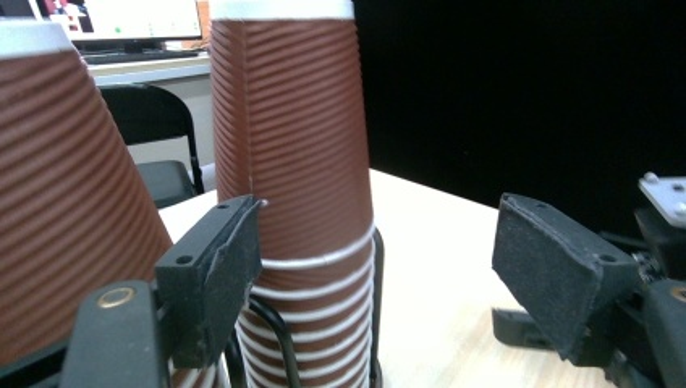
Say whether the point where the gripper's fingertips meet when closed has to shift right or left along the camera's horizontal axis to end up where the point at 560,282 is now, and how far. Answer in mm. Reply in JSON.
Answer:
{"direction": "right", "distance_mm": 36}

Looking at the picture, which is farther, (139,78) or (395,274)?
(139,78)

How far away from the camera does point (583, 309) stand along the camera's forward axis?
6.8cm

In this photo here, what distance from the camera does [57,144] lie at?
95 mm

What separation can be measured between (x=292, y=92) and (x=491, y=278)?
320 mm

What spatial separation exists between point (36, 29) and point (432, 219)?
0.446m

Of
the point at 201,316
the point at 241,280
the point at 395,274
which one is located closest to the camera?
the point at 201,316

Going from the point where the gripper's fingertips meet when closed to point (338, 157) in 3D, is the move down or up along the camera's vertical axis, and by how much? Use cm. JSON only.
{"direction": "up", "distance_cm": 2.3}

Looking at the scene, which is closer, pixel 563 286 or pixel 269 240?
pixel 563 286

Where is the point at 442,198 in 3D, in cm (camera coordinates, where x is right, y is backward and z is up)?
(15.4, -53.5, -0.7)

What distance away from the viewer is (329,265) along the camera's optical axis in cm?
17.2

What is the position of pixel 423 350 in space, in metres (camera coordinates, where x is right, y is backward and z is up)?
(0.068, -0.293, -0.132)

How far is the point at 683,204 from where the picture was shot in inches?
7.92

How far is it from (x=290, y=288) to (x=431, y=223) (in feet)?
1.095

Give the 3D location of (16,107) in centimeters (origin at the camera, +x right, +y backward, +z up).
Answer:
(-8.2, -8.8, 2.2)

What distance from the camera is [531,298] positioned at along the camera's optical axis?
85 millimetres

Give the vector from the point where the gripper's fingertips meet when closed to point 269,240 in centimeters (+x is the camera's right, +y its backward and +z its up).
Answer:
(-4.4, -5.0, -1.5)

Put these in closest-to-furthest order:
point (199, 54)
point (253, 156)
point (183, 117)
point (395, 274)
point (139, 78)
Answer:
point (253, 156), point (395, 274), point (183, 117), point (139, 78), point (199, 54)

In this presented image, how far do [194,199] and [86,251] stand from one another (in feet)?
1.511

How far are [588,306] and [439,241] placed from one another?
0.374m

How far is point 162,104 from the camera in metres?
0.894

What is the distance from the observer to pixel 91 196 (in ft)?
0.334

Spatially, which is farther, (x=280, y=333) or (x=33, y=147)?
(x=280, y=333)

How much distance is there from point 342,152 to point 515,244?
0.089m

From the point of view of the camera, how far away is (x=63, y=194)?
0.096m

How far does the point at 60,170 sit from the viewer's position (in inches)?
3.76

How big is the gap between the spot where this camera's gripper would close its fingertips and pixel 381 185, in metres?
0.467
